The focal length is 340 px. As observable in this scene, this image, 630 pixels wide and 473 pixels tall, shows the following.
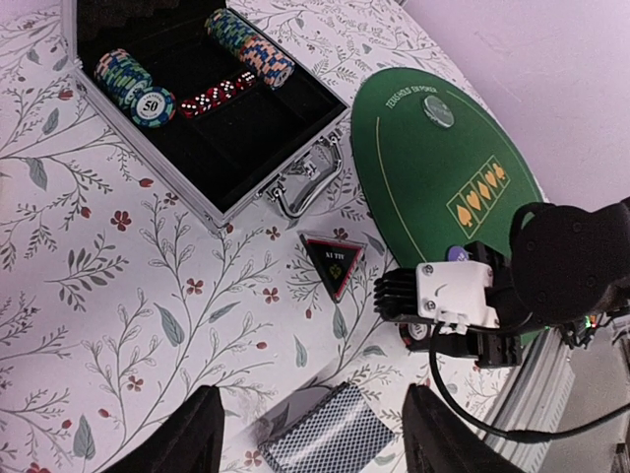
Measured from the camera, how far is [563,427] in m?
0.379

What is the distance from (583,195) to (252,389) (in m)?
0.775

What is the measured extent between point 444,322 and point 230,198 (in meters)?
0.175

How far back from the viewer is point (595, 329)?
51.6 centimetres

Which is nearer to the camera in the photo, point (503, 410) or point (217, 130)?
point (217, 130)

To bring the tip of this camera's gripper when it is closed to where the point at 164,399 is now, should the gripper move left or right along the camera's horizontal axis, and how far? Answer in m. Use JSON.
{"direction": "left", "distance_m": 0.105}

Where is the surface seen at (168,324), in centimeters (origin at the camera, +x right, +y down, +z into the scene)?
(-10.5, 6.8, 22.5)

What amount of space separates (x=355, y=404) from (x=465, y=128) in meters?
0.483

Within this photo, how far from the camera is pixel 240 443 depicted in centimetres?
21.2

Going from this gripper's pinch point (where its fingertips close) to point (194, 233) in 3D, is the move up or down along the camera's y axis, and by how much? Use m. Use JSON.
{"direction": "up", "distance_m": 0.051}

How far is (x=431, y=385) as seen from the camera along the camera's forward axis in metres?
0.303

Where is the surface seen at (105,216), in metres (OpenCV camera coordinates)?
(-0.162, -0.012, 0.230)

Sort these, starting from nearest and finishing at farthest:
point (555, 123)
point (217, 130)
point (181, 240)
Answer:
point (181, 240) < point (217, 130) < point (555, 123)

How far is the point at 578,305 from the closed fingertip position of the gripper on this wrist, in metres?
0.126

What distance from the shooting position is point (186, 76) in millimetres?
301

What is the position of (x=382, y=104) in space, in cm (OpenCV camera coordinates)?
(9.6, -17.5, 43.3)

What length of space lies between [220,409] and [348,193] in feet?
0.910

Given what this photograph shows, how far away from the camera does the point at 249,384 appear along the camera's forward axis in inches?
9.22

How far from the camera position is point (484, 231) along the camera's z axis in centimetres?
43.3

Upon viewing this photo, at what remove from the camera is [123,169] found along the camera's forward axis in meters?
0.250

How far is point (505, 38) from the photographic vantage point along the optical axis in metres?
0.571

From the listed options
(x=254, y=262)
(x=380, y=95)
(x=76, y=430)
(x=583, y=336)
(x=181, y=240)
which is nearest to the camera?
(x=76, y=430)

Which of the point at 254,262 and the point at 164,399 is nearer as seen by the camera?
the point at 164,399

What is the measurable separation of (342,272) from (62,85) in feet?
1.086

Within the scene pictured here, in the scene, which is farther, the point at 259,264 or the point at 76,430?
the point at 259,264

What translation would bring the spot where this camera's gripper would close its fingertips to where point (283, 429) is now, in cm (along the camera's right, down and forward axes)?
(-2.2, 10.0, 13.6)
